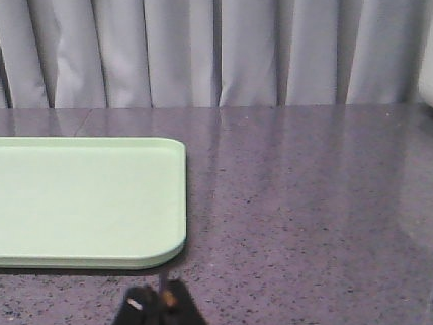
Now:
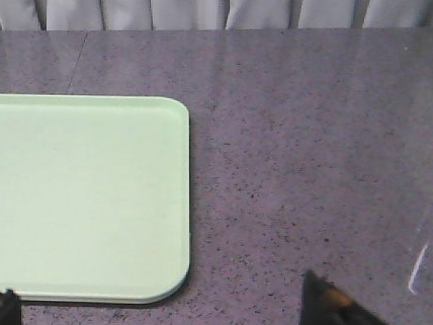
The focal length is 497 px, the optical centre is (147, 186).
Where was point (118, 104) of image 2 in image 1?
[118, 146]
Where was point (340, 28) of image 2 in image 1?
[325, 105]
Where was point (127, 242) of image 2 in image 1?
[123, 230]
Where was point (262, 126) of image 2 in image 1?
[256, 159]
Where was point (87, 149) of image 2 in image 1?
[86, 173]
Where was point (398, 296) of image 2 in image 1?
[403, 265]
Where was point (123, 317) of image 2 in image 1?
[117, 282]
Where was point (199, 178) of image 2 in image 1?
[196, 191]
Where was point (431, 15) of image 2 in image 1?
[408, 93]
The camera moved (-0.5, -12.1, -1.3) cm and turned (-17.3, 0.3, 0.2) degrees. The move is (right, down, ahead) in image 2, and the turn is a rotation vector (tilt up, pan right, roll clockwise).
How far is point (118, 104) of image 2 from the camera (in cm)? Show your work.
Same point in image 1: (118, 146)
Lens distortion: small
Corrected for the turn = (118, 146) rotated by (17.3, -0.3, -0.2) degrees = (113, -14)
Parallax in y = -14 - 104 = -118 px
Pixels from centre = -14 - 186 = -200 px
Depth = (focal length * move down - pixels from centre * move ahead) / parallax = (497 * (-12.1) - (-200) * (-1.3)) / (-118) = (-6013.7 - 260) / (-118) = -6273.7 / (-118) = 53.2 cm
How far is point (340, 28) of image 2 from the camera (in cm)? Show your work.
Same point in image 1: (325, 105)
Lens distortion: small
Corrected for the turn = (325, 105) rotated by (17.3, -0.3, -0.2) degrees = (340, -63)
Parallax in y = -63 - 28 = -91 px
Pixels from centre = -63 - 186 = -249 px
Depth = (focal length * move down - pixels from centre * move ahead) / parallax = (497 * (-12.1) - (-249) * (-1.3)) / (-91) = (-6013.7 - 323.7) / (-91) = -6337.4 / (-91) = 69.6 cm
